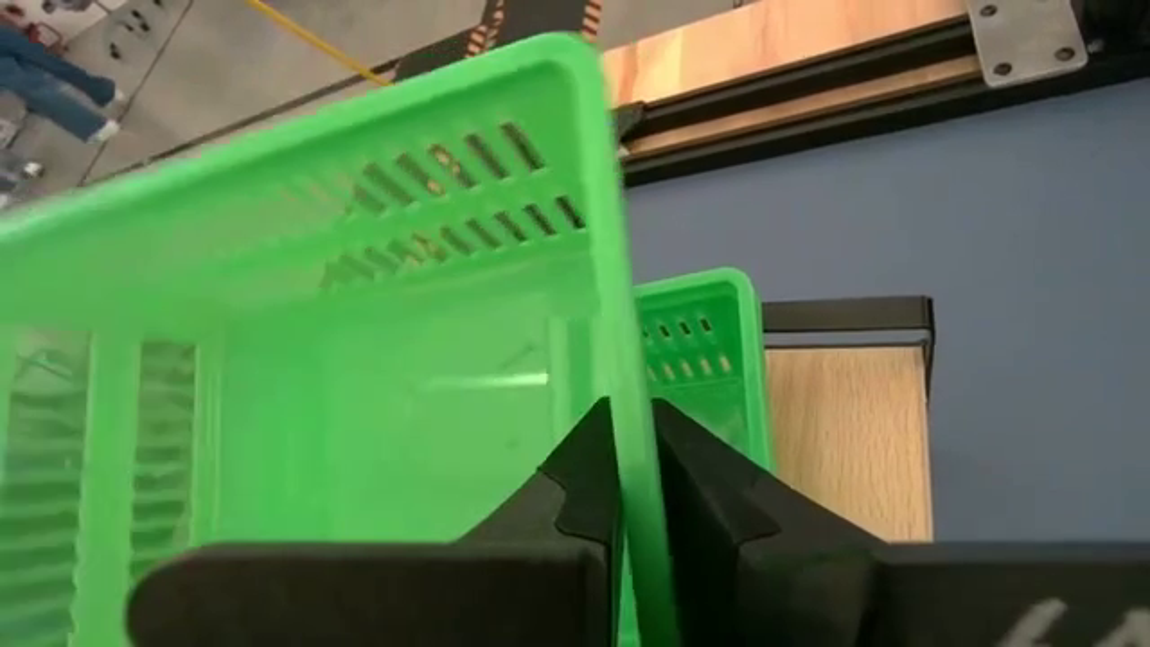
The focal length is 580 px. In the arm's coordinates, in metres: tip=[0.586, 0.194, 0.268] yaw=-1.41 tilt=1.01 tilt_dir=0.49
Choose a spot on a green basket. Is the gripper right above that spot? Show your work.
Green basket: pixel (329, 304)
Spot straight below the gripper: (832, 606)
Error right in the image ≈ -0.114 m
Error up in the image ≈ 0.073 m
Image right, in the arm's axes = (cos(yaw), sin(yaw)) = (cos(-1.41), sin(-1.41)) = (0.160, -0.987)
Image up, in the arm's axes = (-sin(yaw), cos(yaw)) = (0.987, 0.160)
Move = error right × image right + error up × image up = -0.114 × (0.160, -0.987) + 0.073 × (0.987, 0.160) = (0.054, 0.124) m
Target = tip + move = (0.586, 0.194) + (0.054, 0.124) = (0.640, 0.318) m
Distance to move = √(0.054² + 0.124²) = 0.135 m
Lined up (within 0.02 m)? 0.135 ≥ 0.02, so no
